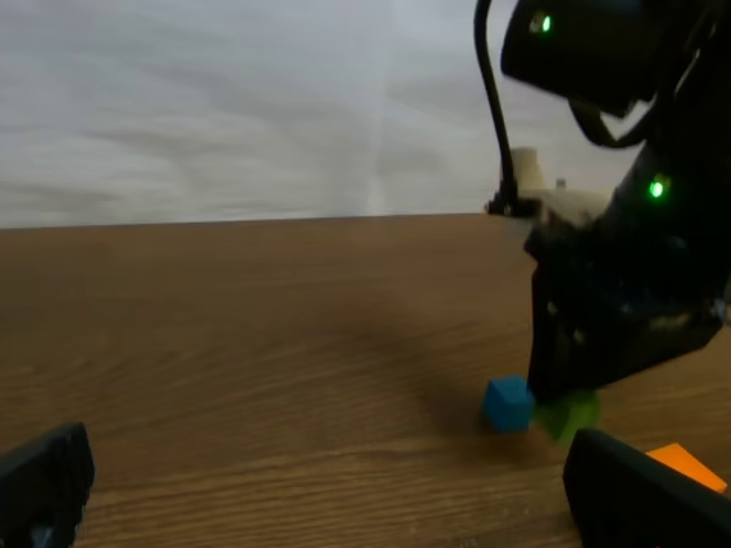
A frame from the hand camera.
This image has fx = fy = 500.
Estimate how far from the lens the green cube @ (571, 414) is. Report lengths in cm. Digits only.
29.6
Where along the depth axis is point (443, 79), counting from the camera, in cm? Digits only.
62.3
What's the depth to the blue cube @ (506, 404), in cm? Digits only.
34.9
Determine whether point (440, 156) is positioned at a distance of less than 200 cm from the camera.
yes
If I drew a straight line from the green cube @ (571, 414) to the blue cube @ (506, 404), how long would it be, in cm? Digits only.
5.8
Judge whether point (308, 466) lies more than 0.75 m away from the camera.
no
